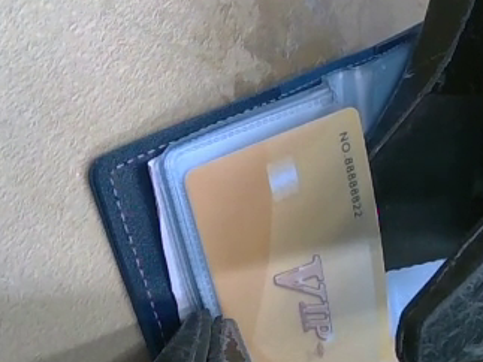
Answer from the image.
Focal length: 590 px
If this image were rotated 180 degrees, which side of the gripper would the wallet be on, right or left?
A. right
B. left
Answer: B
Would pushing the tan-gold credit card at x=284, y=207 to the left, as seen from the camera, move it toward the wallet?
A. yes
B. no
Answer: B
